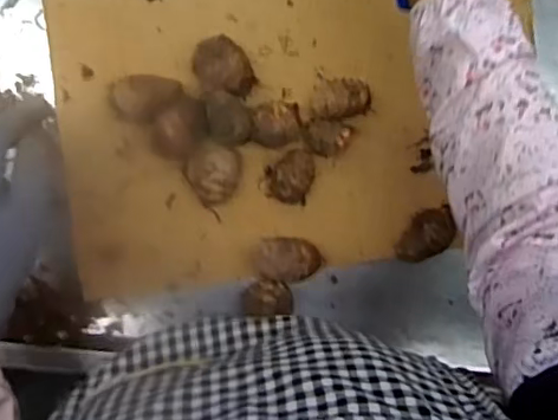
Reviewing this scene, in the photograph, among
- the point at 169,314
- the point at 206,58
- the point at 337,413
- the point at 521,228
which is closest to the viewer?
the point at 337,413

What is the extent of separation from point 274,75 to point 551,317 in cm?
31.5

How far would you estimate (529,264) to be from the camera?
0.387 metres

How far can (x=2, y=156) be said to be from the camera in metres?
0.406

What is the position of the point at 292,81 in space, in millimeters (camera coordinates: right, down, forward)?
(12, -112, 567)

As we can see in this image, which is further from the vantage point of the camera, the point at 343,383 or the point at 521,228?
the point at 521,228

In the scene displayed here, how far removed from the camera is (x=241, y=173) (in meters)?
0.563

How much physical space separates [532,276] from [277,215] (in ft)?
0.812

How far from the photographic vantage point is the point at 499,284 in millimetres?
399

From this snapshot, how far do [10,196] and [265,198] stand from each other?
0.745 ft

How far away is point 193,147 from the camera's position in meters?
0.535

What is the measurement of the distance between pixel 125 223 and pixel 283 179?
13.9 centimetres

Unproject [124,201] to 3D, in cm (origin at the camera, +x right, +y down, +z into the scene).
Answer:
(-13.1, -0.7, 55.4)

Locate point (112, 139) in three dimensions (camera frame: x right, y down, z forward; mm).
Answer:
(-139, -59, 546)

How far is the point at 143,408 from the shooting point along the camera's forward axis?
13.13 inches

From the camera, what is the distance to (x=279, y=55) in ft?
1.847

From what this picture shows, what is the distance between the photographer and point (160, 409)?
0.330m

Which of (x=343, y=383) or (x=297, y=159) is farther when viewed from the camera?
(x=297, y=159)

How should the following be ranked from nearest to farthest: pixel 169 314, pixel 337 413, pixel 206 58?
1. pixel 337 413
2. pixel 206 58
3. pixel 169 314

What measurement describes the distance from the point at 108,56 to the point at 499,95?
1.016 feet

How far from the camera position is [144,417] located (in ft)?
1.072

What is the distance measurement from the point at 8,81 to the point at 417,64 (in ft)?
1.083

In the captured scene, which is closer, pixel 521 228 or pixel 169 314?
pixel 521 228
